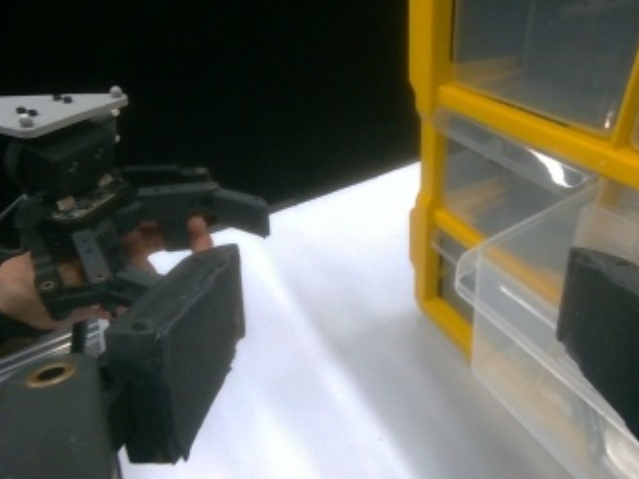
> Kindly provide the distance between the point at (600, 208) and the point at (572, 342). Give it in millimeters.
It's about 123mm.
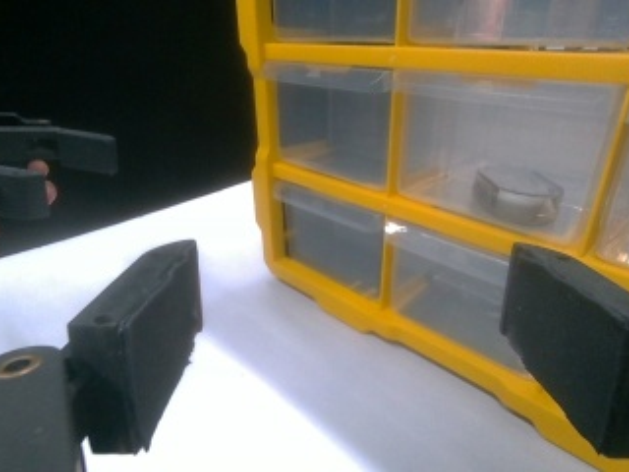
> Kindly provide the distance between the point at (282, 423) and the point at (348, 117). Give it in millimeters.
It's about 210mm.
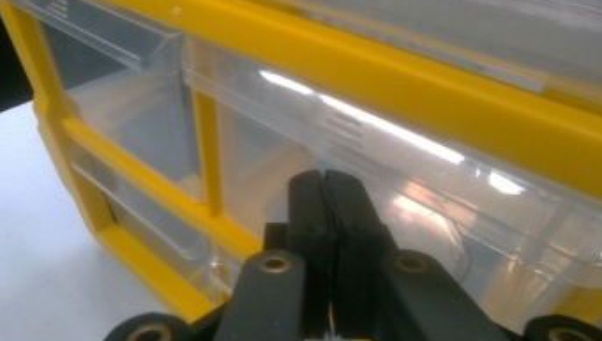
> Kindly provide the distance between the point at (369, 207) and the point at (154, 22). Give it in millimeters.
It's about 86mm.
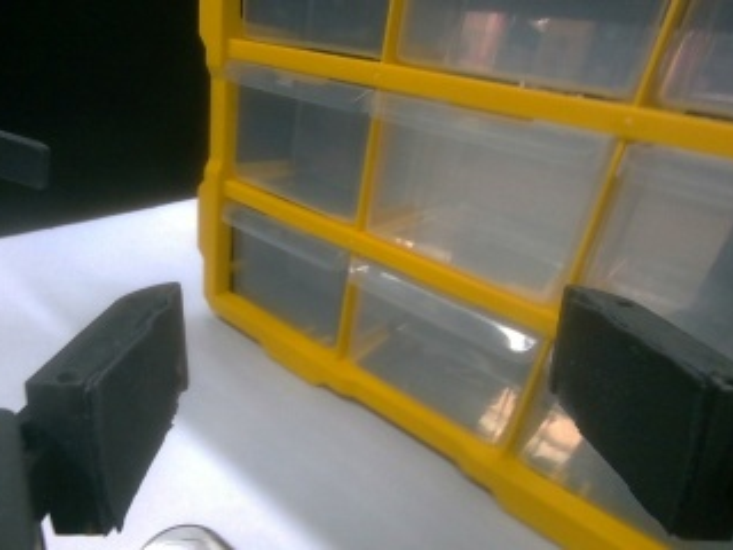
> Kindly provide the distance between the point at (406, 489) and the point at (477, 186). Give it in millimeters.
It's about 171mm.
